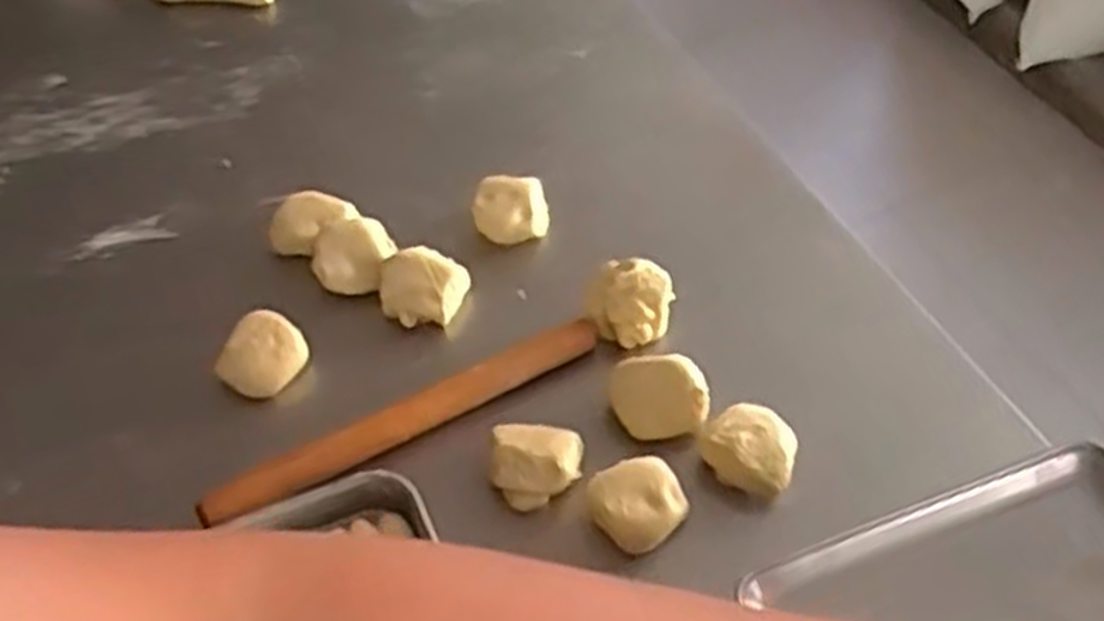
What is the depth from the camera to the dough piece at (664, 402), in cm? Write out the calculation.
Edges: (608, 397), (710, 397)
Real span across the line of sight ≈ 7.1 cm
Span in pixels = 710 − 608 = 102 px
Focal length ≈ 1080 px
Depth = focal length × real span / span in pixels = 1080 × 7.1 / 102 = 75.2 cm
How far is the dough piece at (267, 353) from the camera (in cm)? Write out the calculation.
Edges: (289, 320), (236, 392)
Real span across the line of sight ≈ 6.5 cm
Span in pixels = √((289 − 236)² + (392 − 320)²) = 89 px
Depth = focal length × real span / span in pixels = 1080 × 6.5 / 89 = 78.9 cm
